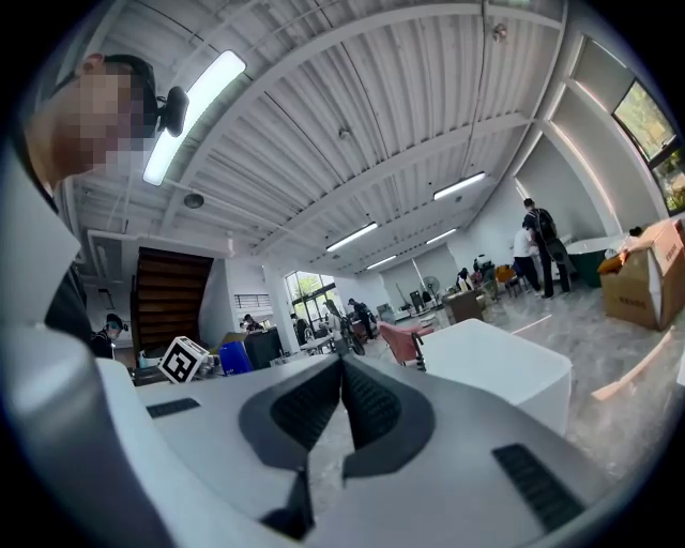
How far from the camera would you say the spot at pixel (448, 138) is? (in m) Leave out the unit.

1.658

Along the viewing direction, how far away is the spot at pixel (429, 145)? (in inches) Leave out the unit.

69.5

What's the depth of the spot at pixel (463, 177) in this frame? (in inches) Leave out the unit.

108.4

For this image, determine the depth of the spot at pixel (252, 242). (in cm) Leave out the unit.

282.2

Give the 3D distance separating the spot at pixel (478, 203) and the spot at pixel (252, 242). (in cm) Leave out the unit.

654.7

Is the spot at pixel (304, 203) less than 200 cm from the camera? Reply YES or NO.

NO

